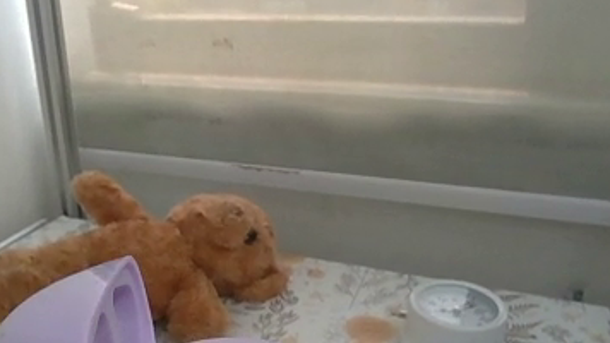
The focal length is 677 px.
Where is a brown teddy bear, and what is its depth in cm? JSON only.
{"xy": [176, 256], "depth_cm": 63.2}
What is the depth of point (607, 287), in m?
0.74
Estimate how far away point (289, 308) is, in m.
0.66
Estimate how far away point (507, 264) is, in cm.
78.3
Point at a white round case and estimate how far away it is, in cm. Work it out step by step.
Pixel: (454, 327)
Edge pixels: (404, 321), (505, 336)
Apparent size = √((505 − 404)² + (336 − 321)²) = 102 px
Physical size ≈ 8.1 cm
Distance from the camera = focal length × physical size / apparent size = 677 × 8.1 / 102 = 53.8 cm
